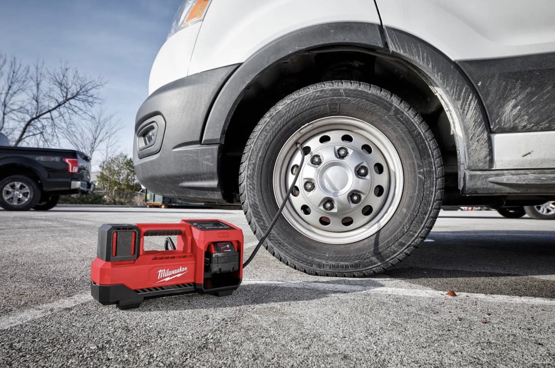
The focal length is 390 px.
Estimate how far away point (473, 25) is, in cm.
123.1
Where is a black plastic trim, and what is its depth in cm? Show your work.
Position in the image: (274, 56)
Edge pixels: (203, 135), (373, 23)
Size in pixels = sqrt((373 - 203)**2 + (135 - 23)**2) = 204 px
Physical size ~ 68.4 cm
Depth = focal length * physical size / size in pixels = 390 * 68.4 / 204 = 130.8 cm
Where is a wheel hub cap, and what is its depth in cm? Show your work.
Position in the image: (335, 178)
Edge pixels: (319, 183), (351, 173)
Size in pixels = sqrt((351 - 319)**2 + (183 - 173)**2) = 34 px
Physical size ~ 10.9 cm
Depth = focal length * physical size / size in pixels = 390 * 10.9 / 34 = 125.0 cm
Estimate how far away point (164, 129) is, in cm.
144.6
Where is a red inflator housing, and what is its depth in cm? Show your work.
Position in the image: (166, 267)
Edge pixels: (90, 271), (242, 252)
Size in pixels = sqrt((242 - 90)**2 + (271 - 252)**2) = 153 px
Physical size ~ 39.5 cm
Depth = focal length * physical size / size in pixels = 390 * 39.5 / 153 = 100.7 cm
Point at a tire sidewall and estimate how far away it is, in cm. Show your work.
Position in the image: (390, 128)
Edge pixels: (247, 163), (436, 191)
Size in pixels = sqrt((436 - 247)**2 + (191 - 163)**2) = 191 px
Physical size ~ 63.2 cm
Depth = focal length * physical size / size in pixels = 390 * 63.2 / 191 = 129.0 cm
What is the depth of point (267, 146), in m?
1.337
